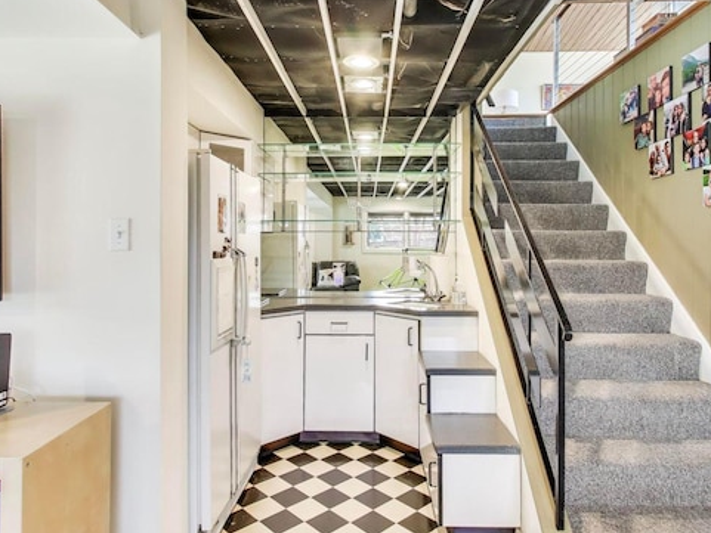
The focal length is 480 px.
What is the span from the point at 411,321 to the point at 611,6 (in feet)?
15.8

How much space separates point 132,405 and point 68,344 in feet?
1.07

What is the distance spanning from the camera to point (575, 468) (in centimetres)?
199

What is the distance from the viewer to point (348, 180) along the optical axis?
477cm

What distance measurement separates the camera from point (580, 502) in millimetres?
1981

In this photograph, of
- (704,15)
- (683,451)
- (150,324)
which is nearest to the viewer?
(150,324)

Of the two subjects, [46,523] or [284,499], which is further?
[284,499]

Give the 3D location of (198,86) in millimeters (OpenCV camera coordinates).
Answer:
(-773, -887, 2411)

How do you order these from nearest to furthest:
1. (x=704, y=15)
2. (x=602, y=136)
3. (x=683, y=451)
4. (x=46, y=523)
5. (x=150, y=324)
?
1. (x=46, y=523)
2. (x=150, y=324)
3. (x=683, y=451)
4. (x=704, y=15)
5. (x=602, y=136)

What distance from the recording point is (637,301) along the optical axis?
2.72 metres

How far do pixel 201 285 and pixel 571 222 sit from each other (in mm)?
2545

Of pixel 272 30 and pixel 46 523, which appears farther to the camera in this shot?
pixel 272 30

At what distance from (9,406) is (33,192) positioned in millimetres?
760

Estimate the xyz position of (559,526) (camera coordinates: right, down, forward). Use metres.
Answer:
(0.73, 0.94, 1.69)

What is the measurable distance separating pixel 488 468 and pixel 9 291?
2009 millimetres

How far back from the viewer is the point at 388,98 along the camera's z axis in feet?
10.7

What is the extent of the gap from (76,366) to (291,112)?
2.63m

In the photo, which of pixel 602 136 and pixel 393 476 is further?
pixel 602 136

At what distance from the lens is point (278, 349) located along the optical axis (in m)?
3.12

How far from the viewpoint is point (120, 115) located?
1.76 m

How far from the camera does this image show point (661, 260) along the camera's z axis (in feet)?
9.22

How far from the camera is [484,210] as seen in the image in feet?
9.94

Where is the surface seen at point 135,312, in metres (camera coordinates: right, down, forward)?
(-0.80, 0.17, 1.74)
